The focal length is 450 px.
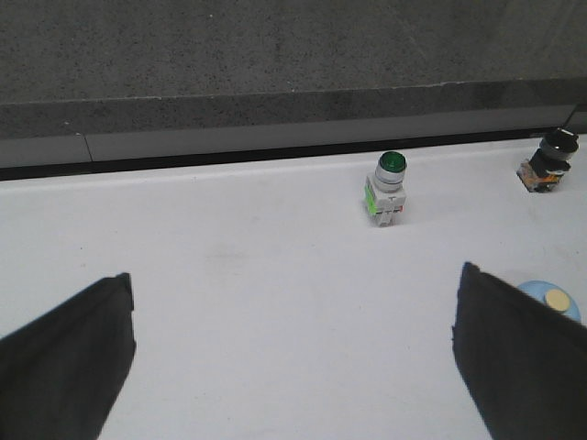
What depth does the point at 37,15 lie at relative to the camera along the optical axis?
506 mm

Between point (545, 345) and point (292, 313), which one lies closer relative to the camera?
point (545, 345)

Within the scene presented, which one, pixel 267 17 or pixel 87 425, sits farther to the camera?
pixel 267 17

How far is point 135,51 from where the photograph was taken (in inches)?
18.64

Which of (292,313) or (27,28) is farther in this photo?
(27,28)

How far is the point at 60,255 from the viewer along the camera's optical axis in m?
0.41

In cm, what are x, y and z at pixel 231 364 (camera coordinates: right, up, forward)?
(-5.0, -13.1, 36.0)

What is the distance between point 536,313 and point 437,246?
39.8cm

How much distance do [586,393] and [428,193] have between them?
17.96 inches

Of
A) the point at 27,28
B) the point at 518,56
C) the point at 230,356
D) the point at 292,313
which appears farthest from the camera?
the point at 518,56

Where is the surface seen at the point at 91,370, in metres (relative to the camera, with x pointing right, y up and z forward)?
(-0.036, -0.030, 0.079)

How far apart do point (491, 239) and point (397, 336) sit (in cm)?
16.0

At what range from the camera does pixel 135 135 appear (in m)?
0.47

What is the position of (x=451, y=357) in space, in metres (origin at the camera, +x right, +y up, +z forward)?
(0.132, -0.132, 0.379)

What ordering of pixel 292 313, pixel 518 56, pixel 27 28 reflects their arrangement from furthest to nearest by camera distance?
pixel 518 56
pixel 27 28
pixel 292 313

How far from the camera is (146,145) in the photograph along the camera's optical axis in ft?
1.57

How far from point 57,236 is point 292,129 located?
25.9 cm

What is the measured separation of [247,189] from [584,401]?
43.6 cm

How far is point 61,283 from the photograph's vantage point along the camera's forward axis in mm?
393

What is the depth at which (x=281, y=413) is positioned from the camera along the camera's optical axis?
13.30 inches

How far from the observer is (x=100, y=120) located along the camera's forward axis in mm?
429

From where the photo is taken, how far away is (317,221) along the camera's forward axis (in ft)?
1.53

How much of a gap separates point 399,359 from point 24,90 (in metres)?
0.41
